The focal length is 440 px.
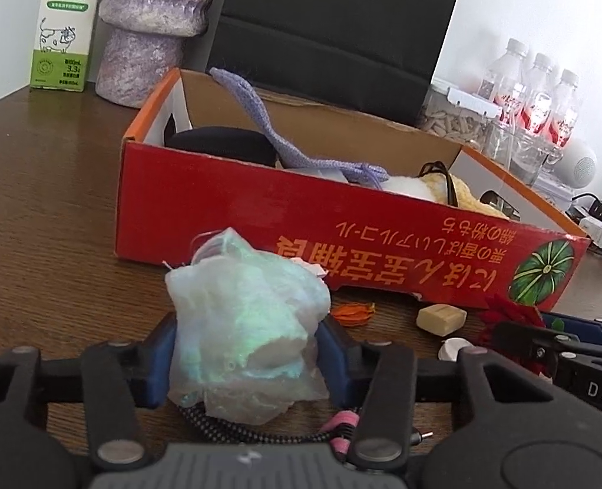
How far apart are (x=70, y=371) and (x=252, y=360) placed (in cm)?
5.2

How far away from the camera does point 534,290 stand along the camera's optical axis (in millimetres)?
295

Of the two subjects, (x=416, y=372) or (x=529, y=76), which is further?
(x=529, y=76)

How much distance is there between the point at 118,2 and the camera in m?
0.392

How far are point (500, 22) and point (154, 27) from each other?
49.2 cm

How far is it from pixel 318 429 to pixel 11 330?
0.148 meters

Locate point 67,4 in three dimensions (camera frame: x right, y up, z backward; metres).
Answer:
(-0.266, 0.278, -0.402)

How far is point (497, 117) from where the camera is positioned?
1.686ft

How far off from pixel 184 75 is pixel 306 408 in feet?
1.075

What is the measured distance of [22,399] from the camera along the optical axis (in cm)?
6.8

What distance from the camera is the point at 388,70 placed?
47.0 centimetres

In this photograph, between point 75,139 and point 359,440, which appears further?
point 75,139

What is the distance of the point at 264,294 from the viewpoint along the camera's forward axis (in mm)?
131

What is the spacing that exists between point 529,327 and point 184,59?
1.522 ft

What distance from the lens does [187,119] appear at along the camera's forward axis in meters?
0.404

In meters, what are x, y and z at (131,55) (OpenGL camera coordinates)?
(-0.187, 0.212, -0.435)

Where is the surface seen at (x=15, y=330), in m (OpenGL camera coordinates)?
(-0.130, -0.042, -0.170)

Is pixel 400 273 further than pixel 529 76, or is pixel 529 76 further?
pixel 529 76

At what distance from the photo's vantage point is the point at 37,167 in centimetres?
29.4

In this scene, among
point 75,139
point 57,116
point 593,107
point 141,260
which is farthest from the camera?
point 593,107

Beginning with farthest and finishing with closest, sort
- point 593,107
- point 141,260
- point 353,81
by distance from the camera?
point 593,107 → point 353,81 → point 141,260

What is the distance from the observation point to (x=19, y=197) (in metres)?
0.255

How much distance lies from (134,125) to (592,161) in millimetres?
699
